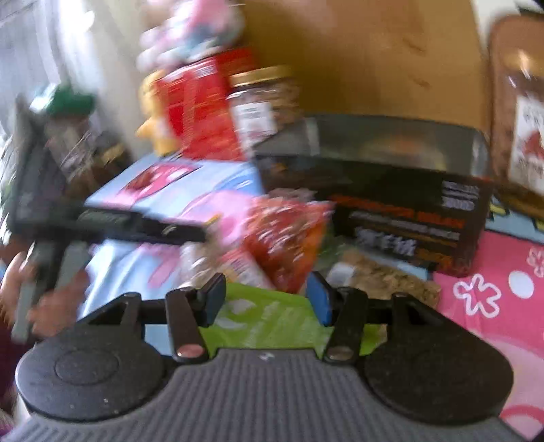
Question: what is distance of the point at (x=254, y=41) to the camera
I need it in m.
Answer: 0.412m

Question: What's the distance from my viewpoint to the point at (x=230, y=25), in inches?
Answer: 13.8in

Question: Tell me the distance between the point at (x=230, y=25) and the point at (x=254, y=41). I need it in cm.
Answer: 7.4cm

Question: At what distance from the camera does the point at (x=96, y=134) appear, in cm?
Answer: 73.9cm

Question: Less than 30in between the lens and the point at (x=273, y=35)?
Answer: Yes

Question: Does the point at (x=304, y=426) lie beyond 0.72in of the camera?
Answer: Yes

